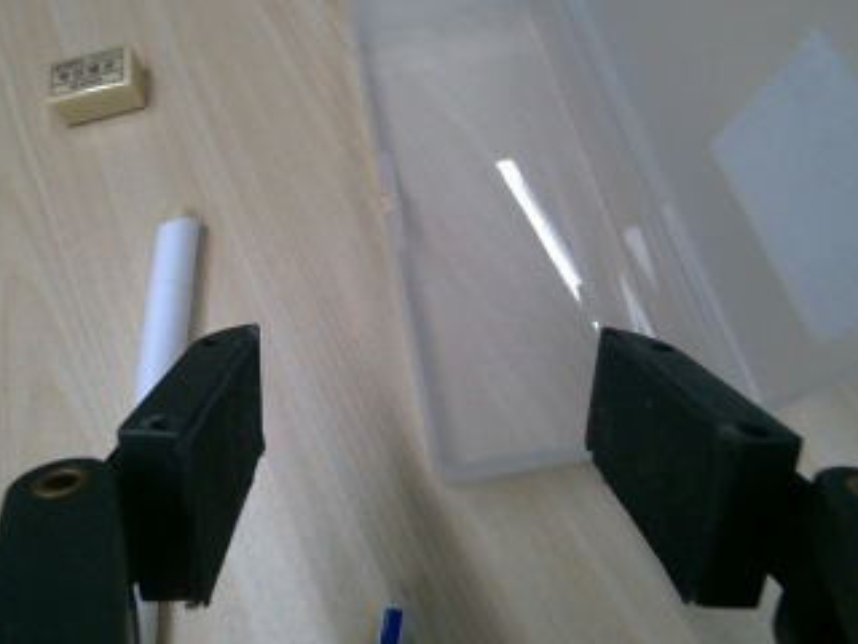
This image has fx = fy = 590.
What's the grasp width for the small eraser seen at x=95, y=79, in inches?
0.9 inches
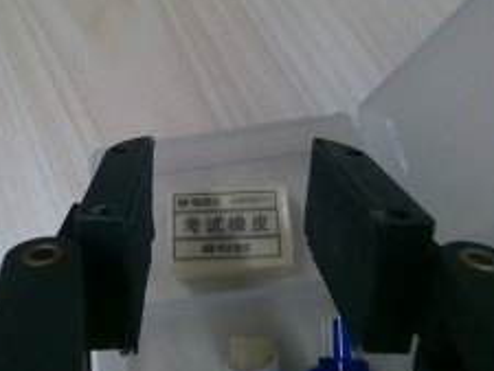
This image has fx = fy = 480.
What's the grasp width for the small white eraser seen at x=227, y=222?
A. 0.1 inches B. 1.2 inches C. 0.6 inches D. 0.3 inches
B
